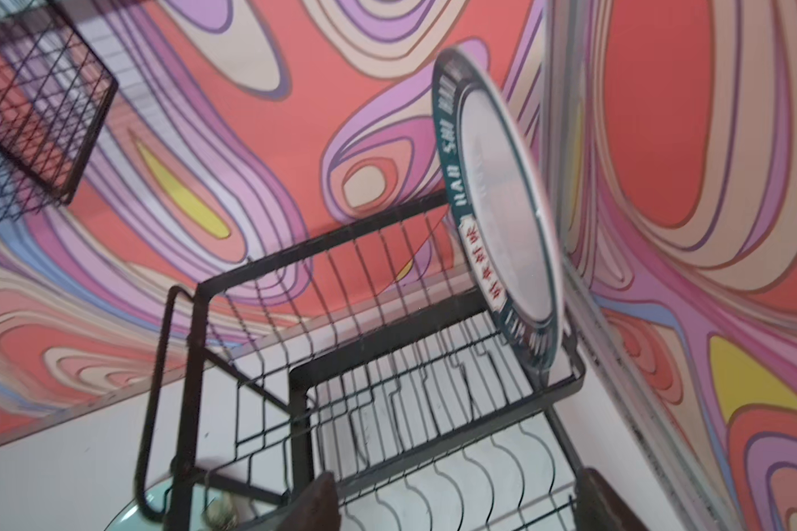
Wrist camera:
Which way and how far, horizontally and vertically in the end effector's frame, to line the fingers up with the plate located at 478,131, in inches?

The in-plane displacement from the gripper axis to the plate located at 478,131 amounts to 0.4 in right and 2.1 in up.

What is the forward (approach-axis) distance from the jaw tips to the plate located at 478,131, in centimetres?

Close to 21.9 cm.

